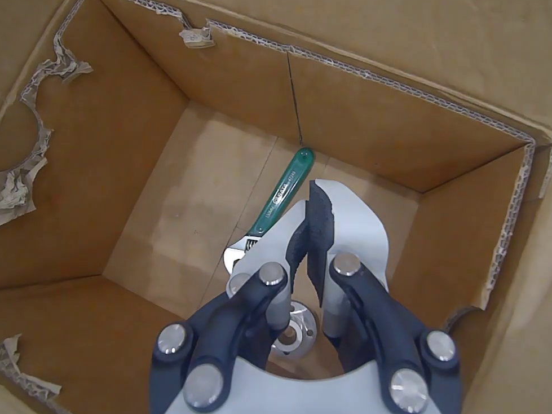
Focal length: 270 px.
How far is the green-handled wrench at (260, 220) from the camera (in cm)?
28.1
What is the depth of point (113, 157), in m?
0.243
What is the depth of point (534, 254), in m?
0.123
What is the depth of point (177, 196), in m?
0.301
